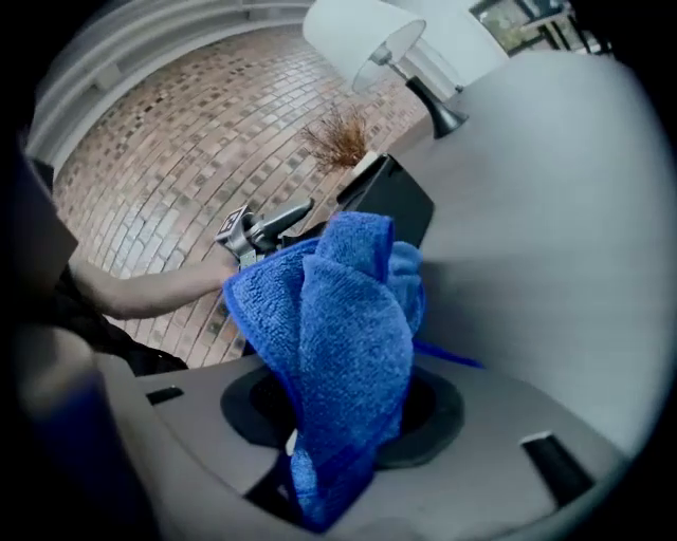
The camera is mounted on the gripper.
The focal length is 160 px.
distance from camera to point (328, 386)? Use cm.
6.1
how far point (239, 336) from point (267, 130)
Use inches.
35.6
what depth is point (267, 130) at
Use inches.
22.1
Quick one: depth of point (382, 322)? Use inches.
2.7
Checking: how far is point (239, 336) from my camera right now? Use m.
0.535
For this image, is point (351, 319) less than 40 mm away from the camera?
no
